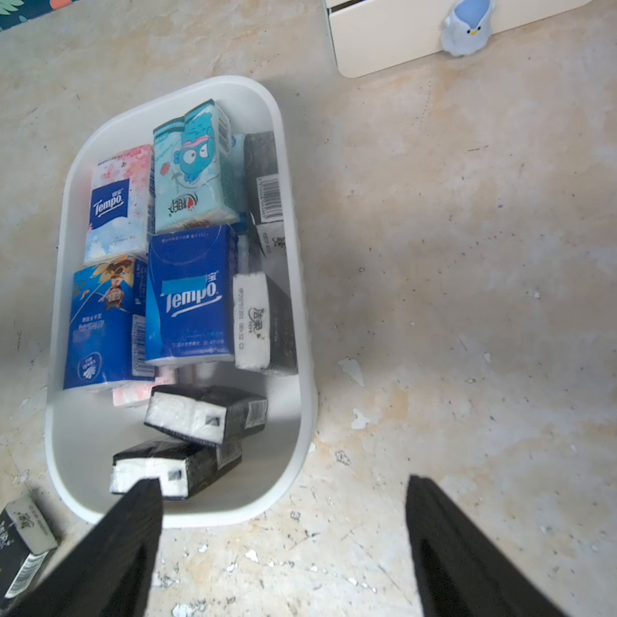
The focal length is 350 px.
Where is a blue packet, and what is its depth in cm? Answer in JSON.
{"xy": [105, 352], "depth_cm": 20.2}
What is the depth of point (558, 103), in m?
0.218
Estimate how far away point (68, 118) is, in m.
0.364
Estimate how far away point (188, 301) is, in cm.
19.3
